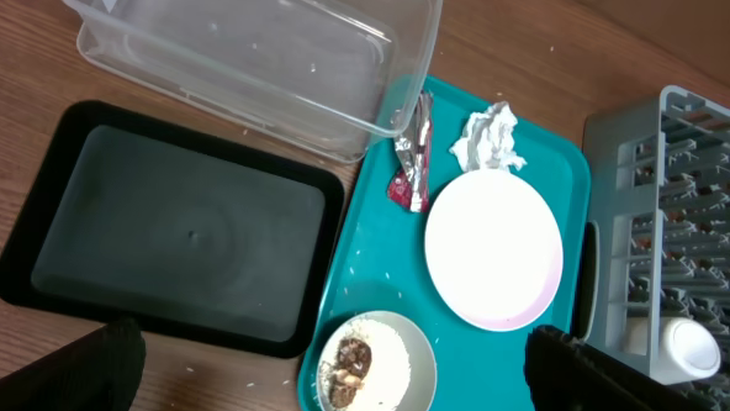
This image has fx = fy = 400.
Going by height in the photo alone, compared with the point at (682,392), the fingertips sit higher.
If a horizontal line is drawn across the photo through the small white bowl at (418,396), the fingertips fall above it.
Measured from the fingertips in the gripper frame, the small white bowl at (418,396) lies 8.2cm to the right, 27.8cm down and 19.8cm forward.
